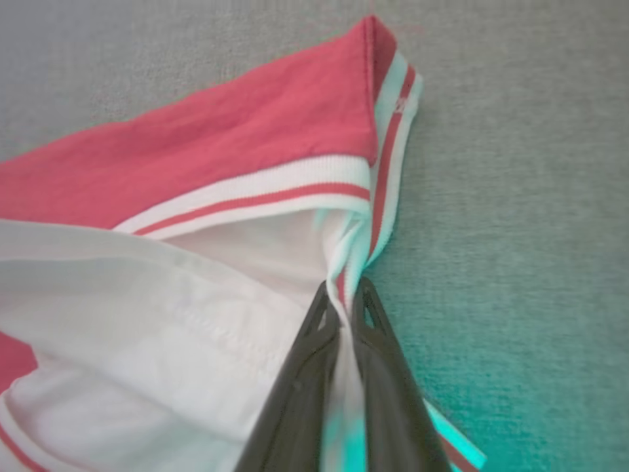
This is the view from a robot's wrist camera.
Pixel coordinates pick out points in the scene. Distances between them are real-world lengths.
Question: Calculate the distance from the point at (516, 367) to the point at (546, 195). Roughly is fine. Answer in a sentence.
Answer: The point at (516, 367) and the point at (546, 195) are 58 mm apart.

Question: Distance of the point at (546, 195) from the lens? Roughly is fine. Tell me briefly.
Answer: The depth of the point at (546, 195) is 103 mm.

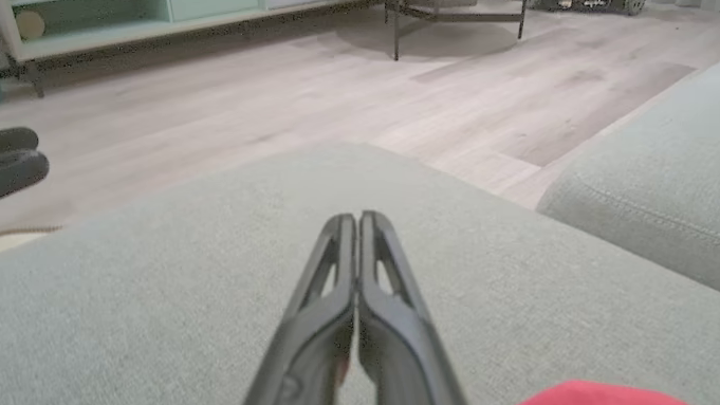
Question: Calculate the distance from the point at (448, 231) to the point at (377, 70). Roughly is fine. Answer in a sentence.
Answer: The point at (448, 231) and the point at (377, 70) are 1731 mm apart.

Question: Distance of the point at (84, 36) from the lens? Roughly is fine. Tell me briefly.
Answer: The depth of the point at (84, 36) is 1854 mm.

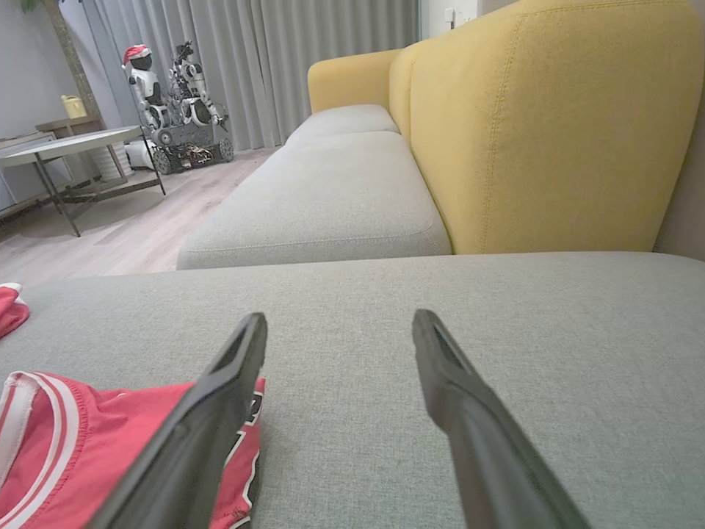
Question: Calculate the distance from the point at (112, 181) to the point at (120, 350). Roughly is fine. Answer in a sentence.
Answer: The point at (112, 181) and the point at (120, 350) are 3329 mm apart.

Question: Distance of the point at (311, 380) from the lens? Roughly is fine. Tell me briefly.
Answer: The depth of the point at (311, 380) is 300 mm.

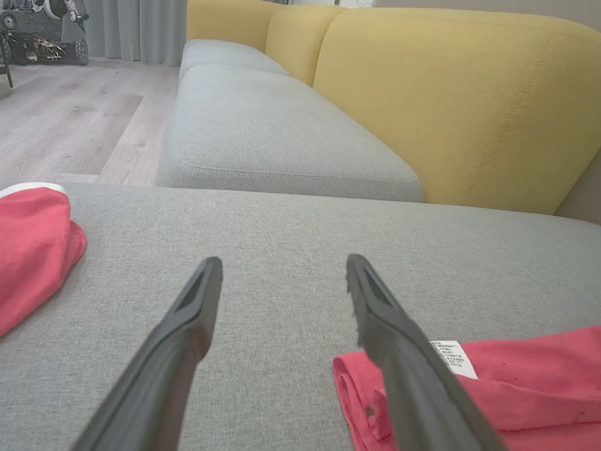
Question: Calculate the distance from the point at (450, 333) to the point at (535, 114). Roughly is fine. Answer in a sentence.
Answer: The point at (450, 333) and the point at (535, 114) are 545 mm apart.

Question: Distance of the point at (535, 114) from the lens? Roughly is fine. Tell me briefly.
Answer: The depth of the point at (535, 114) is 601 mm.

